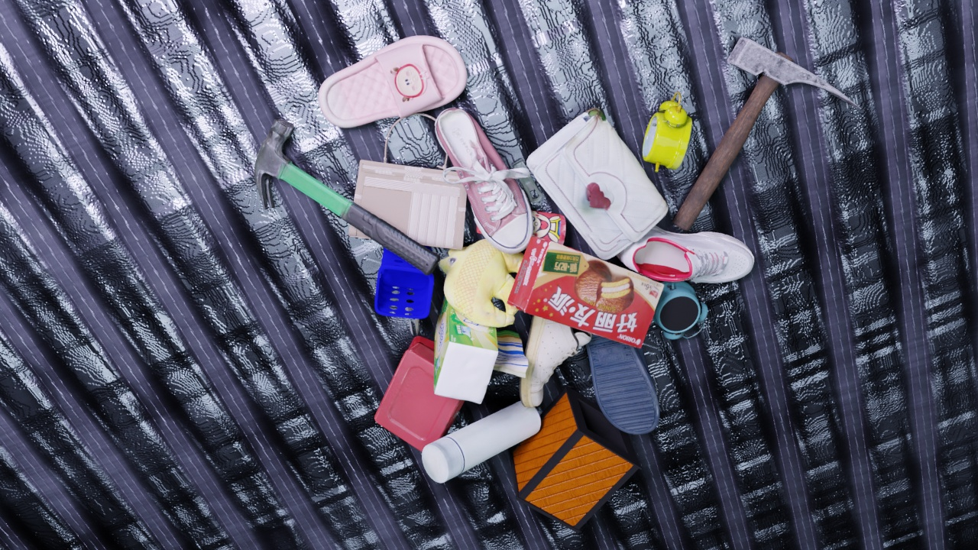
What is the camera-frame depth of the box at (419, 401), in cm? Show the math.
Edges: (433, 341), (384, 428)
Physical size across the view ~ 17.0 cm
Size in pixels = sqrt((433 - 384)**2 + (428 - 341)**2) = 100 px
Focal length ~ 700 px
Depth = focal length * physical size / size in pixels = 700 * 17.0 / 100 = 119.0 cm
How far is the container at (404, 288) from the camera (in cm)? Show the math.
Edges: (388, 249), (388, 317)
Physical size across the view ~ 10.7 cm
Size in pixels = 317 - 249 = 68 px
Depth = focal length * physical size / size in pixels = 700 * 10.7 / 68 = 110.1 cm
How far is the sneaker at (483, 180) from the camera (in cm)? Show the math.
Edges: (443, 110), (528, 244)
Physical size across the view ~ 23.4 cm
Size in pixels = sqrt((528 - 443)**2 + (244 - 110)**2) = 159 px
Depth = focal length * physical size / size in pixels = 700 * 23.4 / 159 = 103.0 cm
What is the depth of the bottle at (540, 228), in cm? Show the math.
Edges: (474, 219), (566, 229)
Physical size across the view ~ 14.7 cm
Size in pixels = sqrt((566 - 474)**2 + (229 - 219)**2) = 93 px
Depth = focal length * physical size / size in pixels = 700 * 14.7 / 93 = 110.6 cm
